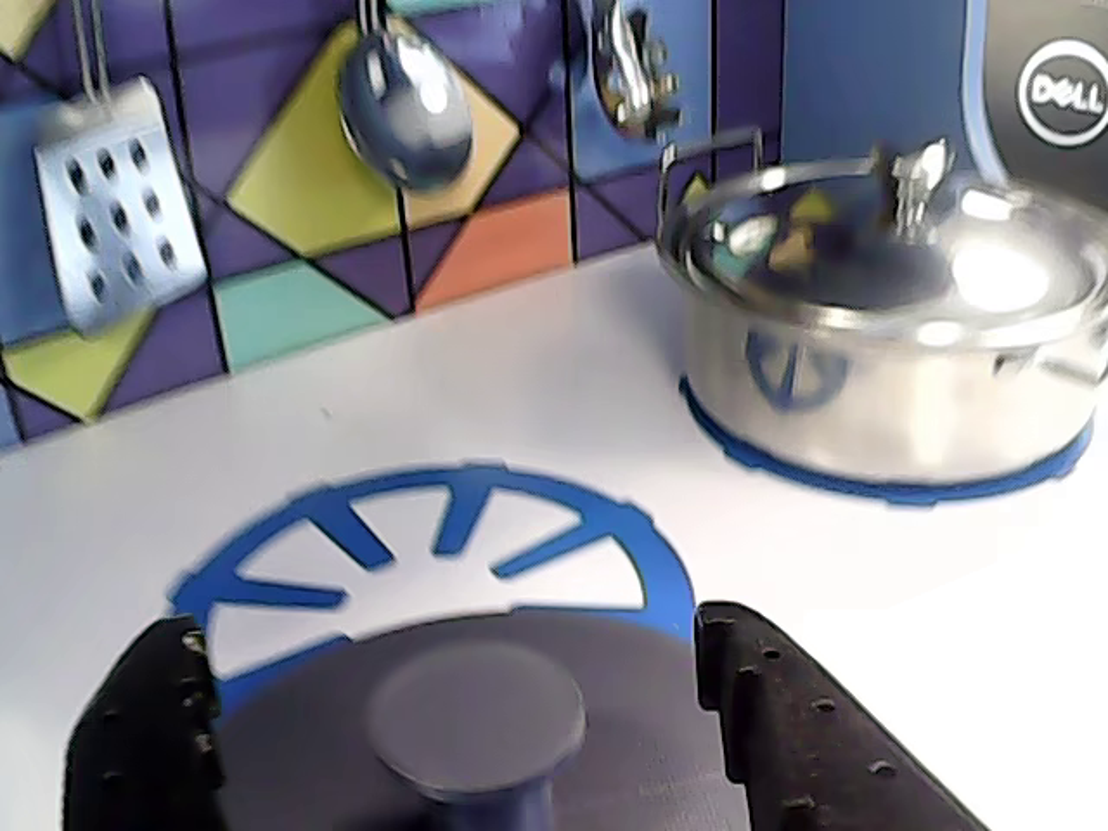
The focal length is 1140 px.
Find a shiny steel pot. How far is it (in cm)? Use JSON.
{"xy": [892, 331], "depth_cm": 21.8}
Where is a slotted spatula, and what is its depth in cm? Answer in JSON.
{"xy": [104, 198], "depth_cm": 25.3}
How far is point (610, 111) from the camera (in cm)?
31.6
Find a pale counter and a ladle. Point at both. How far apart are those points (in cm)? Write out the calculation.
Pale counter: pixel (520, 380), depth ≈ 29.1 cm
Ladle: pixel (407, 113), depth ≈ 27.1 cm
Gap in the image plane ≈ 6.9 cm
Depth gap = 29.1 − 27.1 = 2.0 cm
Distance = √(gap in the image plane² + depth gap²) = √(6.9² + 2.0²) = 7.2 cm
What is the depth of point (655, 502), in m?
0.24
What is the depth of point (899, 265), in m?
0.24
